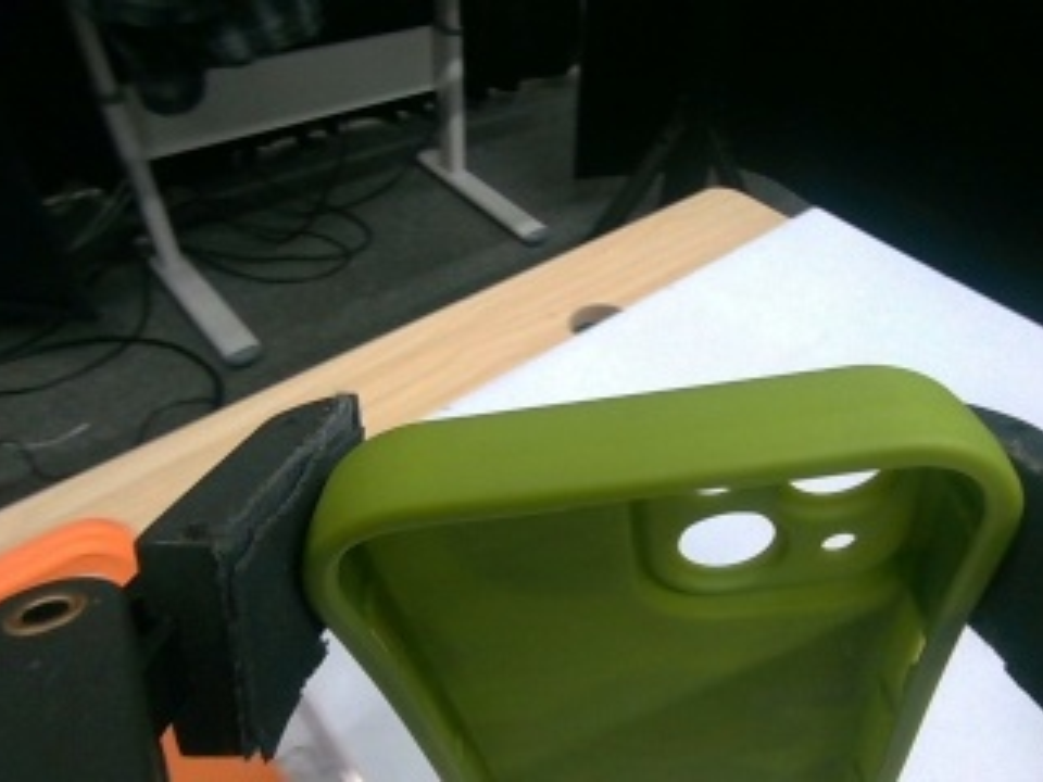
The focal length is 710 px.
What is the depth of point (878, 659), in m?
0.10
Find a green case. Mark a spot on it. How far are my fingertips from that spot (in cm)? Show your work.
Where the fingertips would meet: pixel (641, 431), depth ≈ 11.2 cm
Green case: pixel (575, 656), depth ≈ 9.6 cm
Forward = object depth − fingertip depth = 9.6 − 11.2 = -1.6 cm
Right of the fingertips ≈ -1.0 cm
Down from the fingertips ≈ 3.0 cm
Distance = √(forward² + right² + down²) = √((-1.6)² + (-1.0)² + 3.0²) = 3.5 cm
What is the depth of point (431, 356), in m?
0.48
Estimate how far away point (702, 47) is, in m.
1.53
